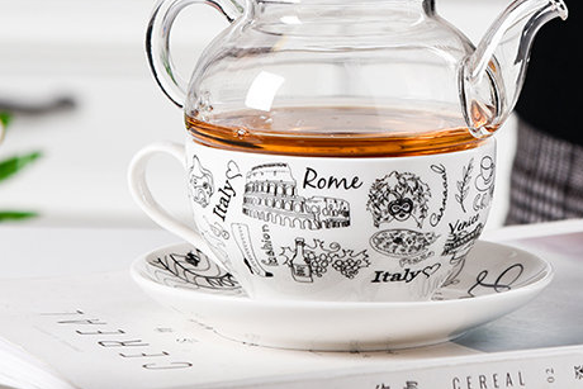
the glass teapot near column 344, row 66 z distance from camera:
72.2 centimeters
the ceramic saucer near column 344, row 321–the ceramic teacup near column 327, row 218 distance:
3.8 centimeters
camera-to-ceramic teacup near column 327, row 218 distance:
68.7 centimeters
true distance the glass teapot near column 344, row 66 to the spot at pixel column 408, row 204:
6.3 centimeters
the spot at pixel column 312, row 124 camera depth:
71.4 centimeters
sensor-to-ceramic saucer distance:
67.3 centimeters
the spot at pixel column 408, row 204 depth value:
69.0 centimeters
